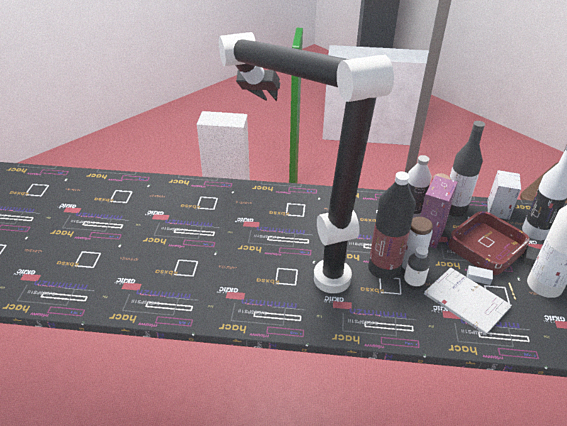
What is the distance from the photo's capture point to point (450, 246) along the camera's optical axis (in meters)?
1.49

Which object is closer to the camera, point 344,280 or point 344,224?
point 344,224

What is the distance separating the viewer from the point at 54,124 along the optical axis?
343.8 cm

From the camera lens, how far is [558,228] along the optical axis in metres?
1.25

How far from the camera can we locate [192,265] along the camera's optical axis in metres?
1.44

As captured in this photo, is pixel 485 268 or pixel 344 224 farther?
pixel 485 268

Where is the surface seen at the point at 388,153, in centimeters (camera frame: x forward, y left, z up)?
(350.7, -69.2, 39.2)

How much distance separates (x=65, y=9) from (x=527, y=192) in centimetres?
274.6

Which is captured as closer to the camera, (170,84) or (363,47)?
(363,47)

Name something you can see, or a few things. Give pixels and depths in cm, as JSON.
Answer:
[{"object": "bottle", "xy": [392, 228], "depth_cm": 128.7}]

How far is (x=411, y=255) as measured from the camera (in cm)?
135.0

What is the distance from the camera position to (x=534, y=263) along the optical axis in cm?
143.9

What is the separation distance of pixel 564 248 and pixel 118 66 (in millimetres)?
3088

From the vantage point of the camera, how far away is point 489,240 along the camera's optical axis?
59.79 inches

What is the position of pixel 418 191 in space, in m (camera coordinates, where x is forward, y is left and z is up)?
(1.526, -0.389, 0.062)

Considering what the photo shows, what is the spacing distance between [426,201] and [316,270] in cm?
34.7

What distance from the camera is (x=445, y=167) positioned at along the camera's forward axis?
3.39m

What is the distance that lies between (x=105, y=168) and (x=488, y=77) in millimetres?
2666
